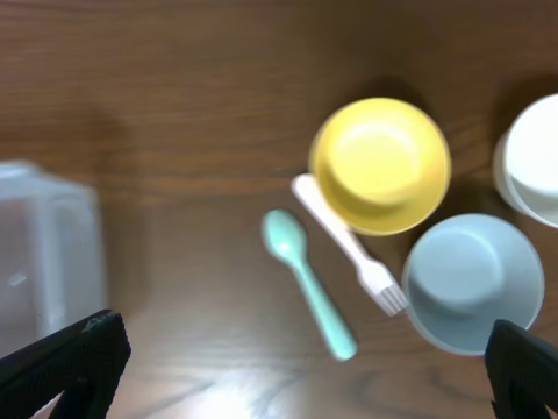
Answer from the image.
Question: quick check: the teal spoon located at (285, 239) left or right of the tool tip
Answer: left

Question: Determine whether the yellow bowl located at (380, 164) is positioned to the right of the gripper in the frame. Answer yes or no.
Answer: yes

Question: How far does the TCP still need to travel forward to reach the level of the teal spoon (mm)? Roughly is fine. Spell it out.
Answer: two hundred forty-eight millimetres

Question: How far ahead of your fingertips is the yellow bowl, counting only the way the gripper faces (mm)? Roughly is fine. Spell it out.
Answer: two hundred eighty-two millimetres

